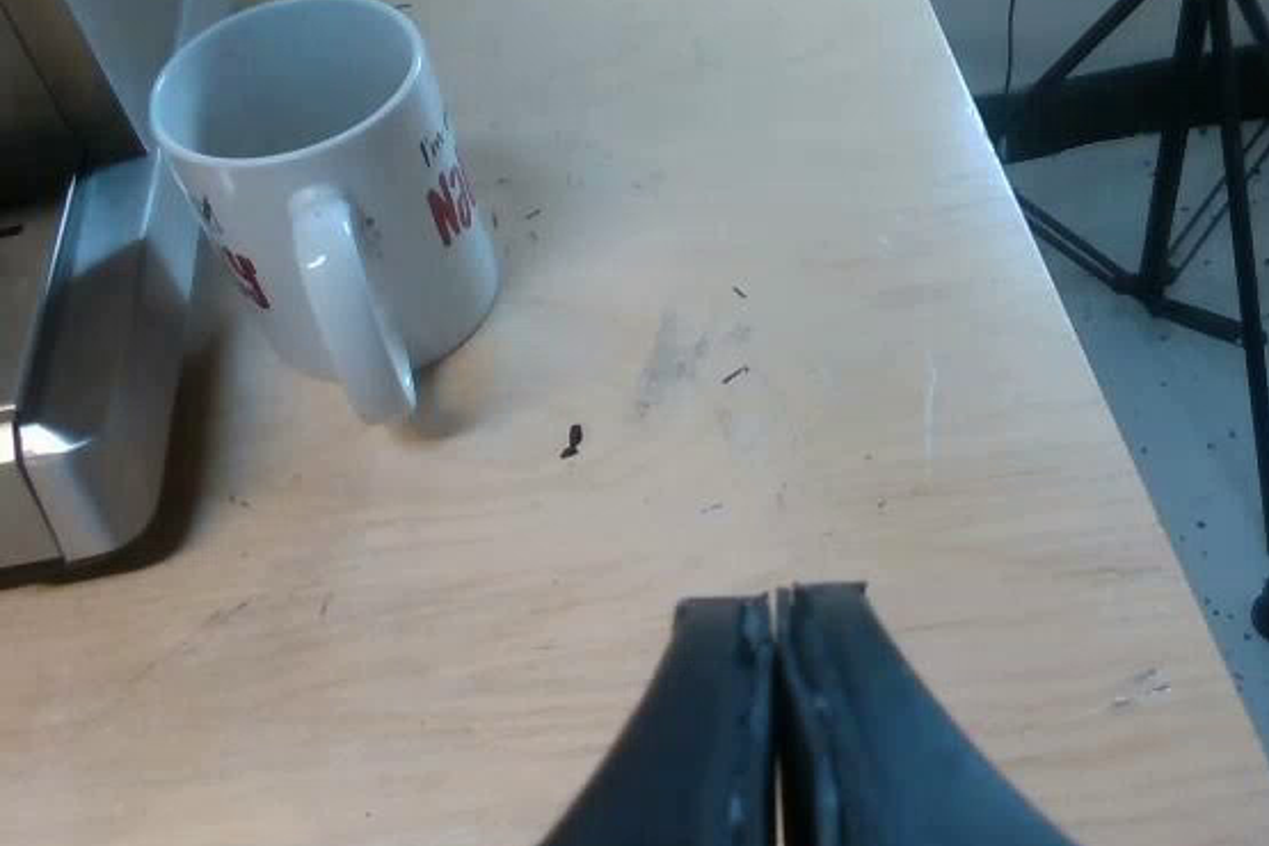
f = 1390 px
Query: If you cut the picture in two and binned the half with the white mug seen at <337, 275>, which half, left or right, did you bin?
Result: left
Query: Does hugging the left side of the frame give less or more clearance from the handle seen at <357, 332> than hugging the right side?
Result: less
